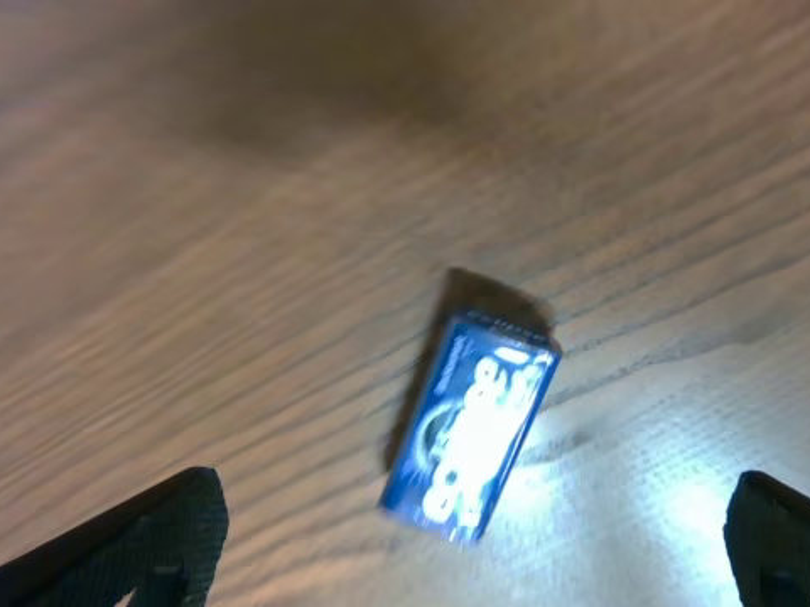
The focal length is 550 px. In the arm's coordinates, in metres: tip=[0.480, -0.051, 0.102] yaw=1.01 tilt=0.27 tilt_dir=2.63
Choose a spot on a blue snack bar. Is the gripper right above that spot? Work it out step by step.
Blue snack bar: at (495, 361)
Spot straight below the gripper: (473, 357)
Offset right in the picture ~ 0.007 m
Offset up in the picture ~ -0.002 m
Picture right, in the arm's axes = (cos(yaw), sin(yaw)) = (cos(1.01), sin(1.01)) = (0.532, 0.847)
Picture up, in the arm's axes = (-sin(yaw), cos(yaw)) = (-0.847, 0.532)
Move = offset right * picture right + offset up * picture up = 0.007 * (0.532, 0.847) + (-0.002) * (-0.847, 0.532) = (0.005, 0.005) m
Target = tip + move = (0.480, -0.051) + (0.005, 0.005) = (0.485, -0.046) m
Distance to move = sqrt(0.005**2 + 0.005**2) = 0.007 m
Lined up (within 0.02 m)? 0.007 < 0.02, so yes
